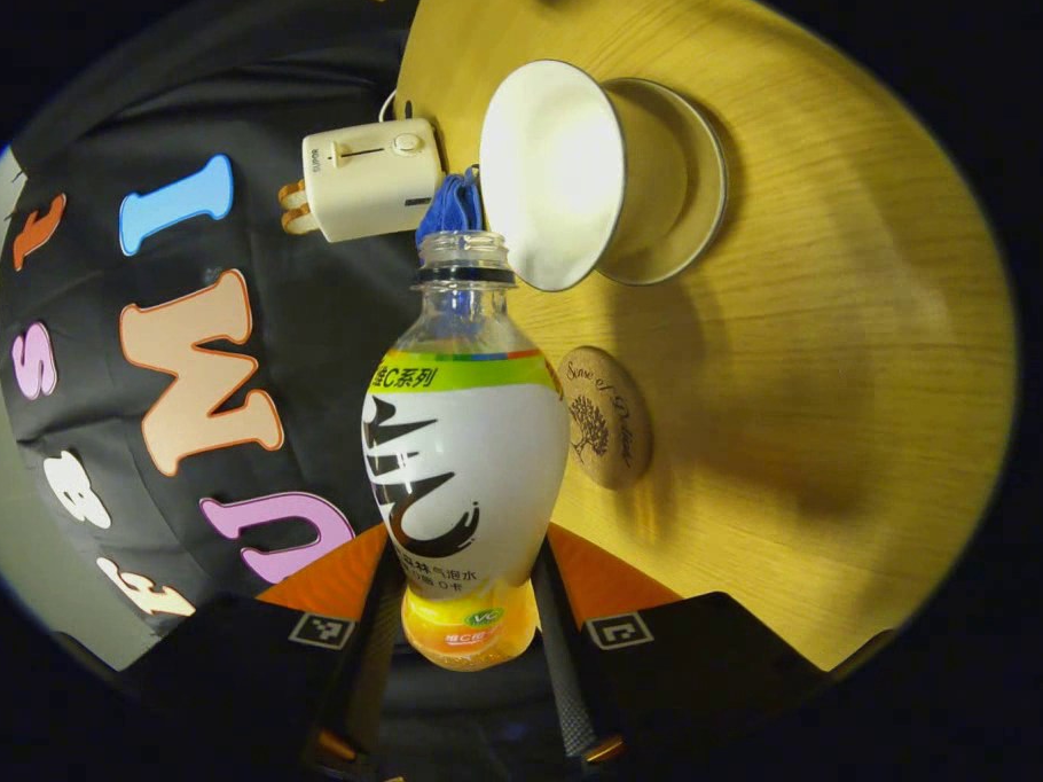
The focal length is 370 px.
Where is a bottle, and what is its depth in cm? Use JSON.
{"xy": [463, 399], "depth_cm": 7.8}
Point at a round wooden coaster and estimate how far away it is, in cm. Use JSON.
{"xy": [621, 453], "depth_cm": 17.9}
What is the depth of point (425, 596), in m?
0.096
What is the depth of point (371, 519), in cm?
64.3
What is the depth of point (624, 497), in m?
0.193
